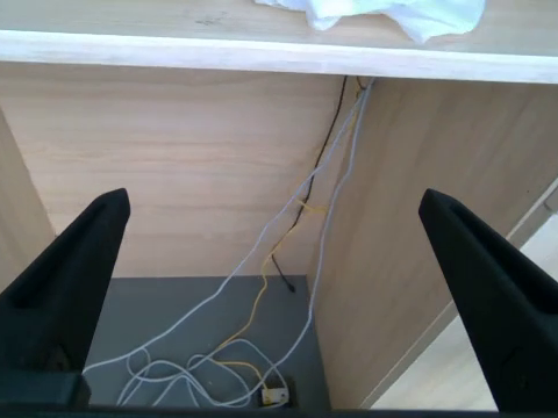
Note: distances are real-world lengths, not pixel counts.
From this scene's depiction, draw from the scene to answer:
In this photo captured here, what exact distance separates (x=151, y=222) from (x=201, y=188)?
190 mm

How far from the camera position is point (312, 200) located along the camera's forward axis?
3.466 ft

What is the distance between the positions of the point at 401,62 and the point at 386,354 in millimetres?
626

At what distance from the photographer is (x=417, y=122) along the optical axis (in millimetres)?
646

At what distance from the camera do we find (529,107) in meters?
0.425

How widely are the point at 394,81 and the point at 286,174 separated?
363 mm

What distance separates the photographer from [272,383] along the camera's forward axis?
3.491 feet

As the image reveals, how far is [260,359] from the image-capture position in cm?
110.2

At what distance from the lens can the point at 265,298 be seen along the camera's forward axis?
122.5cm

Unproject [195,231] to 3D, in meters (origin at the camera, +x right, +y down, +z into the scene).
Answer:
(-0.237, 0.067, 1.105)

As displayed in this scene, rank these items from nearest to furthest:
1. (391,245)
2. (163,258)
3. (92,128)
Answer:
1. (391,245)
2. (92,128)
3. (163,258)

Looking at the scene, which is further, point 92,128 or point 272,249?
point 272,249

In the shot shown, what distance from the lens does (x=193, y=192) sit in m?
1.005

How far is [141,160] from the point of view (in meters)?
0.918

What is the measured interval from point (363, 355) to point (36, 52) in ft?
2.671

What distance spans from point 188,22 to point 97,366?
1078 millimetres

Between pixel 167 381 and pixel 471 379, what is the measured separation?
2.424 ft

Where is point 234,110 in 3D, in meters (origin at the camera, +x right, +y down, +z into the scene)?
(-0.098, -0.215, 0.856)

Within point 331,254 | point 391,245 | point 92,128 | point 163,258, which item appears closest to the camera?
point 391,245

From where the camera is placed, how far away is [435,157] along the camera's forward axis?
59.7cm

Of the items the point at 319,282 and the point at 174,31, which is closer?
the point at 174,31

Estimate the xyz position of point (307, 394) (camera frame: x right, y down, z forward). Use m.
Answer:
(0.078, 0.509, 1.063)

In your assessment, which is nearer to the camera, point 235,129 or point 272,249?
point 235,129
